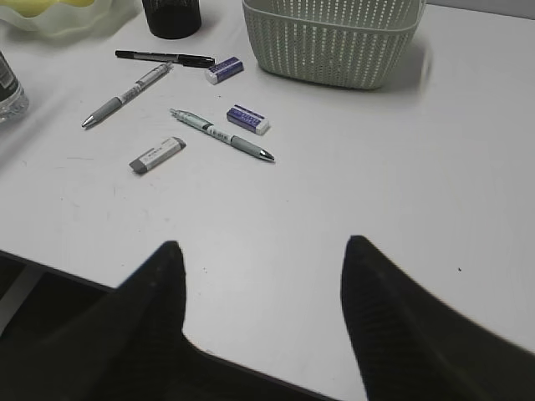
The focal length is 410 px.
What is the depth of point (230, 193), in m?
0.419
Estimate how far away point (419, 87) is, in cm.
51.2
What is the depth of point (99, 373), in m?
0.061
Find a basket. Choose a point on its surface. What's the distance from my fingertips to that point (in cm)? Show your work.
Where the fingertips would meet: at (264, 271), depth ≈ 12.1 cm
Basket: at (348, 43), depth ≈ 45.4 cm
Forward = object depth - fingertip depth = 45.4 - 12.1 = 33.3 cm
Right of the fingertips ≈ 8.9 cm
Down from the fingertips ≈ -18.1 cm
Distance = √(forward² + right² + down²) = √(33.3² + 8.9² + (-18.1)²) = 38.9 cm
